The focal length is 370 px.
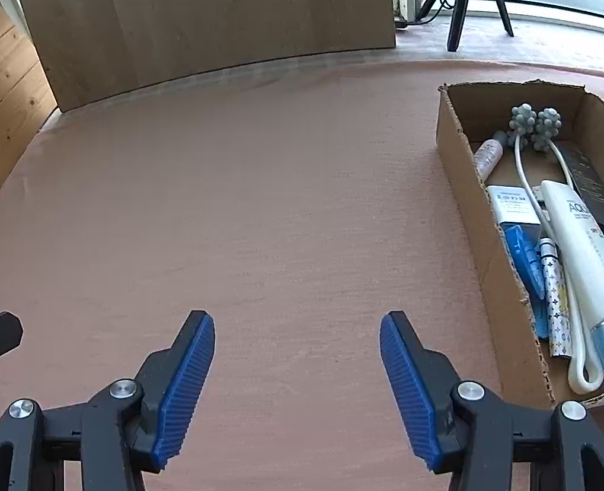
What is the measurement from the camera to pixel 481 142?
0.996 feet

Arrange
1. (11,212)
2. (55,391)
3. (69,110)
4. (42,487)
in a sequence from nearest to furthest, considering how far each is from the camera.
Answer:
(42,487), (55,391), (11,212), (69,110)

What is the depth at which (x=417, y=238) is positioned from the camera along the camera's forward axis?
26.5 centimetres

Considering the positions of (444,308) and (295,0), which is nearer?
(444,308)

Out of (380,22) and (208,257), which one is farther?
(380,22)

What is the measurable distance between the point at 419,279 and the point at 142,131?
0.360 metres

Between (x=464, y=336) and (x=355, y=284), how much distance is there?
0.084m

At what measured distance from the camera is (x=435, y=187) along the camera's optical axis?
289mm

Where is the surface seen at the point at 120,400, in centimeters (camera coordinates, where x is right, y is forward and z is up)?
(-4.1, 7.1, -3.6)

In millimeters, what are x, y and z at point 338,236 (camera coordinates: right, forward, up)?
(28, 277, 7)

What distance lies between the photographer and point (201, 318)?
0.356 ft

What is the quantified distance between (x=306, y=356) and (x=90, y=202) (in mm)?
287

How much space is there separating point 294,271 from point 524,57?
1.477ft

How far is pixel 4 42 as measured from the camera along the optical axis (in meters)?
0.397

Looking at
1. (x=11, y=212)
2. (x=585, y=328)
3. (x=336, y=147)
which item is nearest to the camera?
(x=585, y=328)

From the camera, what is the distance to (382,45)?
437 millimetres

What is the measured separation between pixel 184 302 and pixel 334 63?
13.74 inches

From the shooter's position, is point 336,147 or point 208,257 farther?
point 336,147

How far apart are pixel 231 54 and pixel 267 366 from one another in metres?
0.415

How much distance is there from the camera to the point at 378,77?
393 mm

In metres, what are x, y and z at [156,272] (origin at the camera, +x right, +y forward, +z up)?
(-0.119, 0.283, -0.023)

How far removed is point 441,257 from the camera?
0.253 m

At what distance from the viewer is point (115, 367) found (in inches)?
9.38
